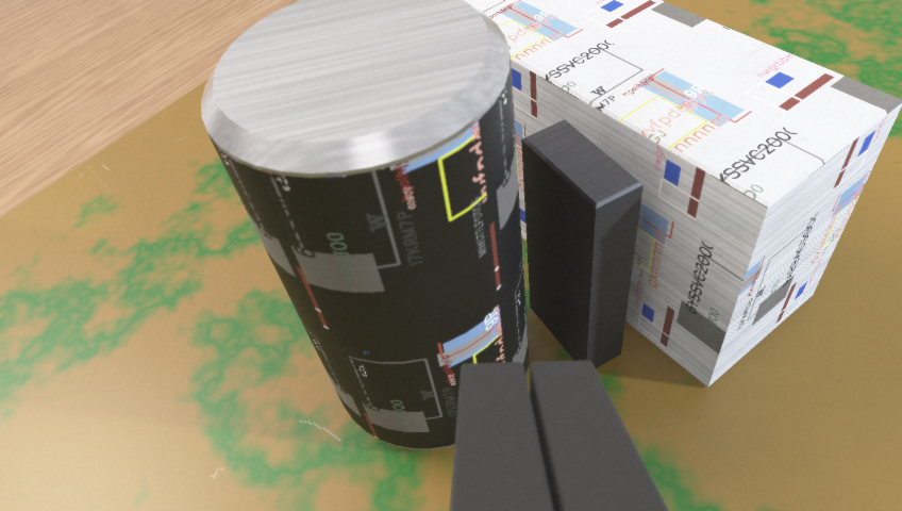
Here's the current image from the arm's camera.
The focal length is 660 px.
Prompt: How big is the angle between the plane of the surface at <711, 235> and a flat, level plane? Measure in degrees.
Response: About 90°

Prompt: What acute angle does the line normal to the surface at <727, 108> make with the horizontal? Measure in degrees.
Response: About 90°

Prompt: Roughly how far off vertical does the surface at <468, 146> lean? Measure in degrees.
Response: About 0°

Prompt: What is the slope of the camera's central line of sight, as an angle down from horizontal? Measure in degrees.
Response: About 48°

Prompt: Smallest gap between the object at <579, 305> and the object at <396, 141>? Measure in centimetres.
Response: About 0.8cm

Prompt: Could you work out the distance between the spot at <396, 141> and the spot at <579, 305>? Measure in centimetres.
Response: About 9.8cm

